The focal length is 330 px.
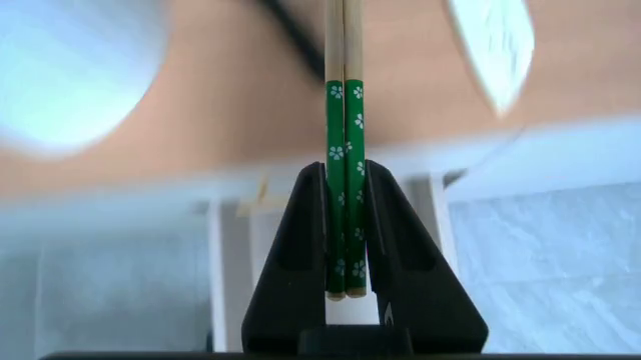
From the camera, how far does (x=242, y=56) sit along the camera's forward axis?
0.782 feet

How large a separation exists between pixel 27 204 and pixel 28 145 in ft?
0.153

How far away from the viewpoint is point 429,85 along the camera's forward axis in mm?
214

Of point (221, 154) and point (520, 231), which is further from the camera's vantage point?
point (520, 231)

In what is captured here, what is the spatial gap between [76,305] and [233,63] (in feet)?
3.915

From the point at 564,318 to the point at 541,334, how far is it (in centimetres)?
7.0

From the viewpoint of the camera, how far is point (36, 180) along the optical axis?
25.0cm

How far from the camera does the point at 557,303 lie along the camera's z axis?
0.835 metres

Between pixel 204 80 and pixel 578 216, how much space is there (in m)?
0.993

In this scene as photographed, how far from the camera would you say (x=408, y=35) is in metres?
0.222

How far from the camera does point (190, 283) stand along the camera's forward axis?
100.1 centimetres

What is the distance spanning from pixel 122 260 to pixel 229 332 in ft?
2.661

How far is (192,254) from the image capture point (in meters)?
1.010

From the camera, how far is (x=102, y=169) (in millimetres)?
242

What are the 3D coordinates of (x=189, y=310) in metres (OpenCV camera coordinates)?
(-0.393, 0.398, 0.991)

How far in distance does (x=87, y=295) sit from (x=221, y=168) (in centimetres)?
113.3

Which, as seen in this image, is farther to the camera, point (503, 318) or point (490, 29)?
point (503, 318)

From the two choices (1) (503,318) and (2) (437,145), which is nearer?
(2) (437,145)

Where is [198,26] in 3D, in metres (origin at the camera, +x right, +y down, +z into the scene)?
(-0.090, -0.115, 0.244)

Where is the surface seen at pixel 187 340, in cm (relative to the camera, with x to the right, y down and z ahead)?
(-39.4, 48.4, 97.9)

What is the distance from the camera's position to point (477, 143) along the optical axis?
8.31 inches
